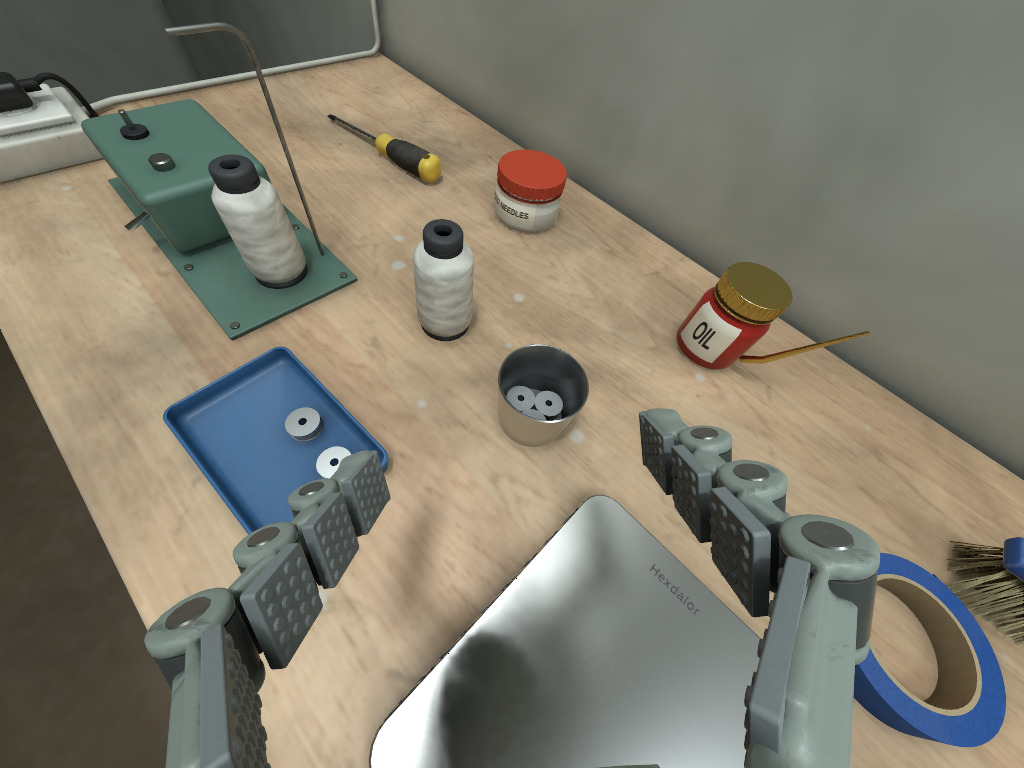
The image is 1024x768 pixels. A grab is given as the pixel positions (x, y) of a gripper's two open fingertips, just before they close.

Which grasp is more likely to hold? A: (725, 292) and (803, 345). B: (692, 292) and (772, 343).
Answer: B

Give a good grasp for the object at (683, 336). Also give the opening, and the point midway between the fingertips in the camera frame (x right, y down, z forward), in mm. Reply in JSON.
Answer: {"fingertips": [[712, 277], [761, 344]], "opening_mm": 86, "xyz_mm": [215, -72, 372]}

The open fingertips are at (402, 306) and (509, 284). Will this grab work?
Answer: No

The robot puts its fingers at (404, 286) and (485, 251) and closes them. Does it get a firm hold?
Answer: Yes

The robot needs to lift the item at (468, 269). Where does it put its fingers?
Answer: [[409, 277], [477, 255]]

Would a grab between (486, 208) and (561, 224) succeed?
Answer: No

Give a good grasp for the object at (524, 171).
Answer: [[492, 185], [563, 199]]

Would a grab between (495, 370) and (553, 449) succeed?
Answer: Yes

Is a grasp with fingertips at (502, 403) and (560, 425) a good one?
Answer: No

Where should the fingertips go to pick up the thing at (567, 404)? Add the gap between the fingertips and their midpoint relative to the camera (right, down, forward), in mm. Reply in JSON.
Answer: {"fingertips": [[484, 397], [578, 432]], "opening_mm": 90, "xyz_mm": [17, 28, 347]}

